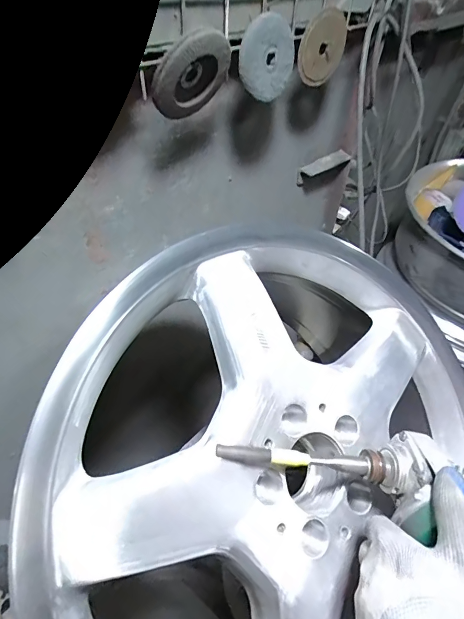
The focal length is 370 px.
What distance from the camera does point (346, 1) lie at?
49.4 centimetres

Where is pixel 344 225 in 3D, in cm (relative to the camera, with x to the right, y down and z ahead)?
(25.9, -19.4, 85.9)

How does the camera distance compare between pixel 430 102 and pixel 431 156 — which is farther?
pixel 431 156

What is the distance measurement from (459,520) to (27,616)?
0.30m

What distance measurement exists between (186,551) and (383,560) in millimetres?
150

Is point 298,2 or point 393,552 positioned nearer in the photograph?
point 393,552

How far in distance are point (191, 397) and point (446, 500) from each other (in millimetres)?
649

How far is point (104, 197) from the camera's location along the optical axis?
1.576 feet

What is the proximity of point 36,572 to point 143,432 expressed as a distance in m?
0.61

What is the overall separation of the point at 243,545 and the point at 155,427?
575mm

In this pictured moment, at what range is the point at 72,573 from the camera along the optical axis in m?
0.26

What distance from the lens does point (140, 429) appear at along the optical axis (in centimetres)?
84.4

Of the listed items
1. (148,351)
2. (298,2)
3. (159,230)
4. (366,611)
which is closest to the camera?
(366,611)

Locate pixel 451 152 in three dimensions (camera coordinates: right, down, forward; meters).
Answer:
(0.618, -0.442, 1.049)

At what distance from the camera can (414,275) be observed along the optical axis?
31.09 inches

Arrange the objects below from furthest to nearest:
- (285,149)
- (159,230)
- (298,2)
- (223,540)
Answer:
(285,149), (159,230), (298,2), (223,540)

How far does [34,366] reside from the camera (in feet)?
1.84

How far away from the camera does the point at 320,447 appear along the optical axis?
419mm

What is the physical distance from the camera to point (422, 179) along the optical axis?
0.90 metres

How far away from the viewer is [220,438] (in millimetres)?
334

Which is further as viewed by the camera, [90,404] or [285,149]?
[285,149]

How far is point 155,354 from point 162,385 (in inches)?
3.07

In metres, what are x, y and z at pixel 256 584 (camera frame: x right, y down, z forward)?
(0.021, 0.235, 0.319)
